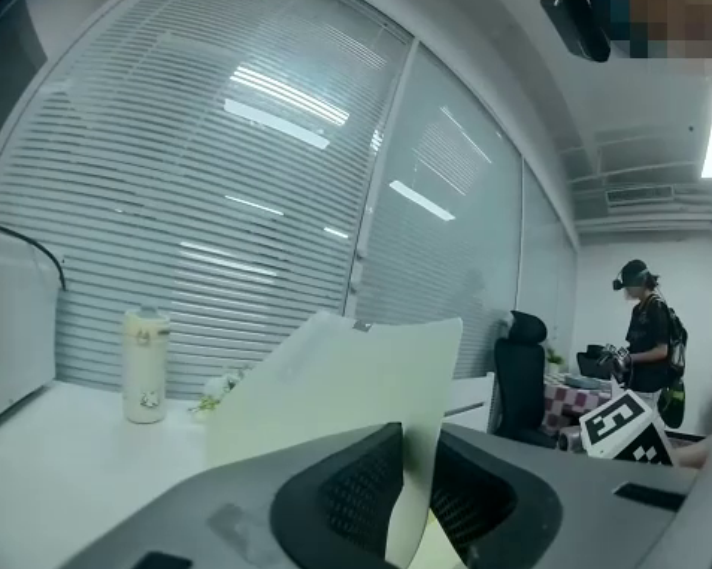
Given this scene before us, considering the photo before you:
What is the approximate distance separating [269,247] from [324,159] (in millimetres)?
296

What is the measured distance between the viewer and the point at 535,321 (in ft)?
3.254

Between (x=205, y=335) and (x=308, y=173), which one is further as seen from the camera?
(x=308, y=173)

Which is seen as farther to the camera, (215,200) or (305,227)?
(305,227)

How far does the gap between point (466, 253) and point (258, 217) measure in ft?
2.624

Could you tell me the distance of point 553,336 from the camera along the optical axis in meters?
1.551

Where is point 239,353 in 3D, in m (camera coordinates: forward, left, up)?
(0.502, 0.276, -0.152)

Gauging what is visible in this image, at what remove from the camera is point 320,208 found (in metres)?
0.615

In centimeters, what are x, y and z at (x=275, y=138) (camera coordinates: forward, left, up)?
(55.9, 22.3, 38.5)

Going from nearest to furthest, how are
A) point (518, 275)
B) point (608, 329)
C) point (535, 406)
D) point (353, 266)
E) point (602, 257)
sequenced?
point (353, 266), point (535, 406), point (518, 275), point (608, 329), point (602, 257)

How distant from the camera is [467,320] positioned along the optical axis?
90.3 cm

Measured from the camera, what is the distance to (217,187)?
0.495 metres

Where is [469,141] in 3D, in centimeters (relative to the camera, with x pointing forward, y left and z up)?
(96.6, -53.0, 74.7)

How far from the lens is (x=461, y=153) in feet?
3.046

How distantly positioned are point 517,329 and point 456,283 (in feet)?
1.617

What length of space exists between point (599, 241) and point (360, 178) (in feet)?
11.690

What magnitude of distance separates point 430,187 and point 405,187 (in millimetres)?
132

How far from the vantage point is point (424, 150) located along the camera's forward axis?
81.0 centimetres

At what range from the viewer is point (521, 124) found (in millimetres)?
1302

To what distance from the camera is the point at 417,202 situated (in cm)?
78.0

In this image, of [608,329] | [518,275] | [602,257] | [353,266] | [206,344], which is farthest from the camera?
[602,257]

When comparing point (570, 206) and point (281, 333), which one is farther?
point (570, 206)

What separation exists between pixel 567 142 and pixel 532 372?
8.735ft
